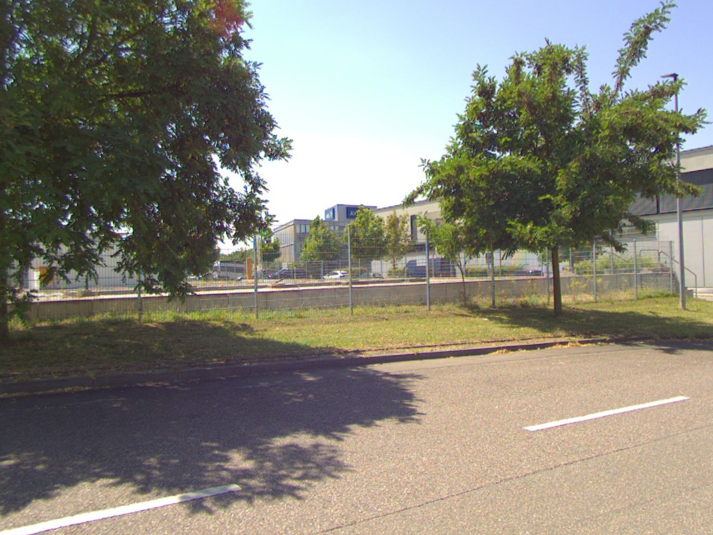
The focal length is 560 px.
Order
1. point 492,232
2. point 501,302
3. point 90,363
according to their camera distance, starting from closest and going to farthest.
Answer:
point 90,363, point 492,232, point 501,302

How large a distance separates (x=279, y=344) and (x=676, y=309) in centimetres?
1427

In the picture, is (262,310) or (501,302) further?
(501,302)

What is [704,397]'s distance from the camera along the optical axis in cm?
716

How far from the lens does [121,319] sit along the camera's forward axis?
11.3 meters

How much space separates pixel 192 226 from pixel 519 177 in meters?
9.42

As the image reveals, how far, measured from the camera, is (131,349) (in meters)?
8.51

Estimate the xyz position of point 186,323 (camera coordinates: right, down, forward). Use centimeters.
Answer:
(-350, 109, 1127)

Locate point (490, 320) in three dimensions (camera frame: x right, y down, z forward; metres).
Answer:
(3.29, 1.26, 14.01)

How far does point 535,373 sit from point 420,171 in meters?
7.44

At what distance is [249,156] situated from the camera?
7.21m

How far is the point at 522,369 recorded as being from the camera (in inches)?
355

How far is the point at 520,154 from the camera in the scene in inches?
616

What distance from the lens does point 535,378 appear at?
8.20 metres

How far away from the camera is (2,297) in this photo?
21.7 ft

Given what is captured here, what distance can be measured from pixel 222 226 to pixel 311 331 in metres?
2.88

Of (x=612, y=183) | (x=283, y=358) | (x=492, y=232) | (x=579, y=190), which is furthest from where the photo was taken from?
(x=612, y=183)

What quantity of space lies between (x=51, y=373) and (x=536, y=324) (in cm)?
1061

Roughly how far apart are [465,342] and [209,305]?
5903 mm

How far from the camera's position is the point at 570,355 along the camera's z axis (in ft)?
34.2

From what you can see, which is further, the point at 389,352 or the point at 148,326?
the point at 148,326

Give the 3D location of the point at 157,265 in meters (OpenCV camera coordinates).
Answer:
(-3.03, -0.03, 8.36)
